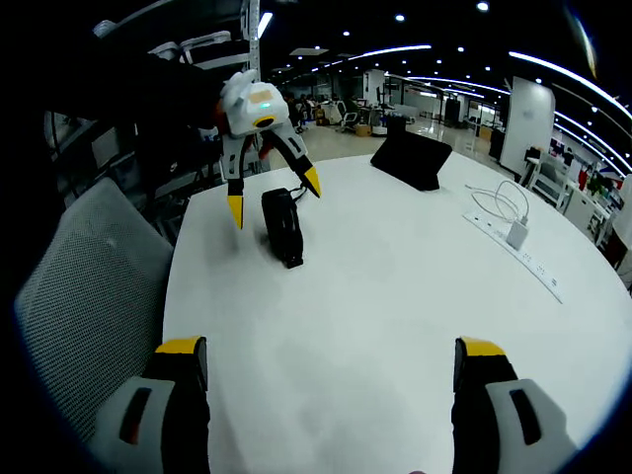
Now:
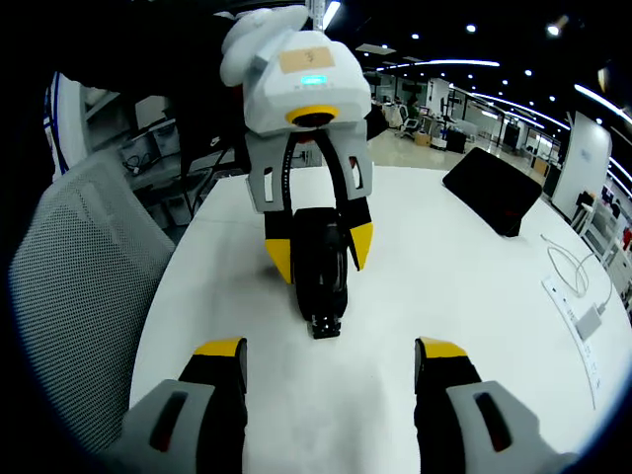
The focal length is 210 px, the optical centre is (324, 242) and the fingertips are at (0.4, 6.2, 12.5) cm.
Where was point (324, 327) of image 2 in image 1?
[293, 258]
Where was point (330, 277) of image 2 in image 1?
[289, 222]
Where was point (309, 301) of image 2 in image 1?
[279, 245]
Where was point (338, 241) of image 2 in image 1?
[291, 205]
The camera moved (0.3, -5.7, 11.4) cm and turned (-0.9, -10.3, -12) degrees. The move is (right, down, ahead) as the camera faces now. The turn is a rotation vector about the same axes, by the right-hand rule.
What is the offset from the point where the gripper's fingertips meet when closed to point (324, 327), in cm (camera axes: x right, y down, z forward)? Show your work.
In image 1: (293, 258)
Lens distortion: too large to triangulate
Estimated depth ≈ 17.0 cm
Right of the camera ≈ 0.1 cm
Down from the camera ≈ 7.4 cm
From the fingertips = (right, down, depth) − fingertips = (0.1, 7.4, 17.0) − (0.4, 6.2, 12.5) = (-0.3, 1.2, 4.5) cm
Would the fingertips close on that exact spot? no
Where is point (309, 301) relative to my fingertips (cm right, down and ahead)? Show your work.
In image 1: (279, 245)
Lens distortion: small
With the camera's turn undone = (279, 245) rotated by (0.9, 10.3, 12) degrees = (318, 236)
Disparity in y = 236 − 301 = -65 px
Pixels from centre = 236 − 242 = -6 px
Depth = (focal length × move down − pixels from centre × move ahead) / disparity = (210 × (-5.7) − (-6) × 11.4) / (-65) = (-1197 − (-68.4)) / (-65) = -1128.6 / (-65) = 17.4 cm
Right of the camera ≈ -1.2 cm
Down from the camera ≈ 5.1 cm
From the fingertips = (right, down, depth) − fingertips = (-1.2, 5.1, 17.4) − (0.4, 6.2, 12.5) = (-1.6, -1.1, 4.9) cm
Would the fingertips close on that exact spot? no
